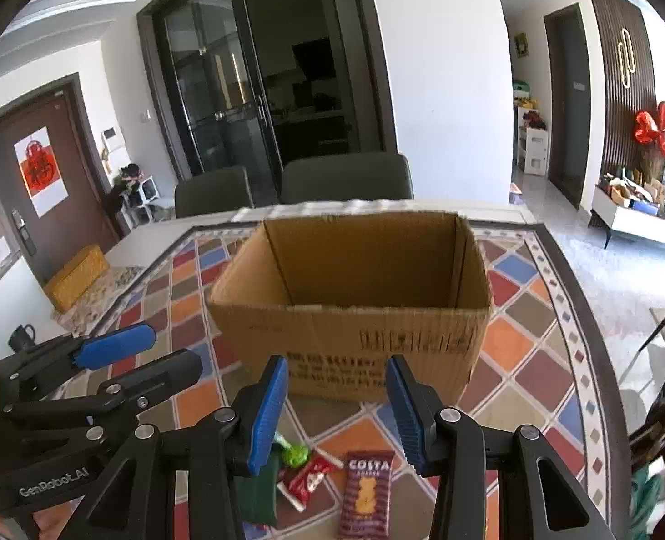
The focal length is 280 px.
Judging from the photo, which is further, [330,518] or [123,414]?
[330,518]

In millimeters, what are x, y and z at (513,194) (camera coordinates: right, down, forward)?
(1283, -556, 1646)

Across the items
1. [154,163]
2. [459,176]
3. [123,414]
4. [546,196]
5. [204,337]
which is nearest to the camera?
[123,414]

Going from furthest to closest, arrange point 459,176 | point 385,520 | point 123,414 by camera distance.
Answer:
point 459,176, point 385,520, point 123,414

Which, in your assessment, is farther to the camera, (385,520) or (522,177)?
(522,177)

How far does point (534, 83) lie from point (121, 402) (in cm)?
424.4

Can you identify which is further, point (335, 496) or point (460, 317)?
point (335, 496)

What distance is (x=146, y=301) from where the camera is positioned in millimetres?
522

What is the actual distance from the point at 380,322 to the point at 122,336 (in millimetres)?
170

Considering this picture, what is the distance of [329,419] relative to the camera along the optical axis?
0.882ft

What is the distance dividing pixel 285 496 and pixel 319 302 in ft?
0.836

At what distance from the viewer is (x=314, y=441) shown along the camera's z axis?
250mm

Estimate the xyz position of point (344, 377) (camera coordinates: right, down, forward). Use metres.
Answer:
(0.011, 0.098, 0.242)

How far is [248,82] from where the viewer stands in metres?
1.371

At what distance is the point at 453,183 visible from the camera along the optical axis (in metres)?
1.300

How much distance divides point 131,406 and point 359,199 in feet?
2.343

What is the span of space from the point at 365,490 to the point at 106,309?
70.6cm

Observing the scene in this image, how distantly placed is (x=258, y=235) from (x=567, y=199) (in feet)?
10.445

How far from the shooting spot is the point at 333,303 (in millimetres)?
384

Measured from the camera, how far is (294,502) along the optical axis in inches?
7.36

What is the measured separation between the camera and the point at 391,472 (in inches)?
8.21

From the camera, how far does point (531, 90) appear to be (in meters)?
2.424

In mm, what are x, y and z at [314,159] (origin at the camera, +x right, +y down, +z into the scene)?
(-51, -313, 751)
